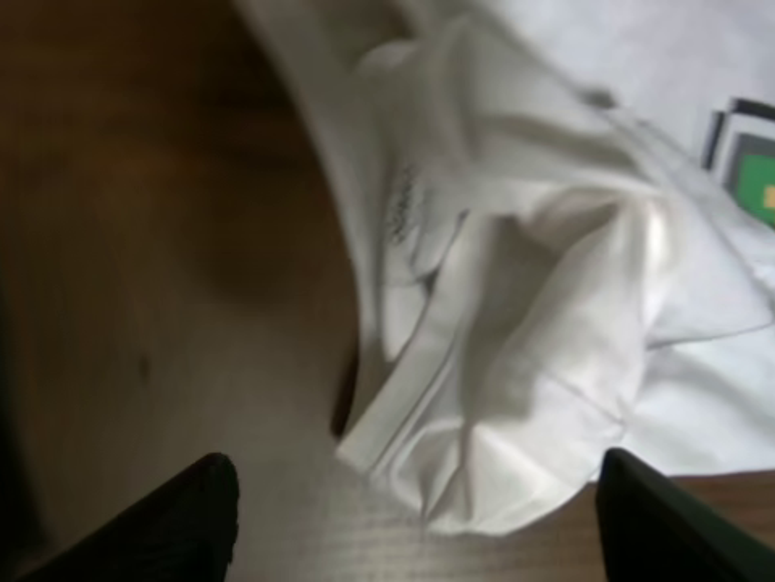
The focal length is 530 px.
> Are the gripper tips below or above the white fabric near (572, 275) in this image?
below
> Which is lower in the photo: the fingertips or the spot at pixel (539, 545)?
the spot at pixel (539, 545)
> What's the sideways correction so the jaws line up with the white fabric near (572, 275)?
5.1 cm right
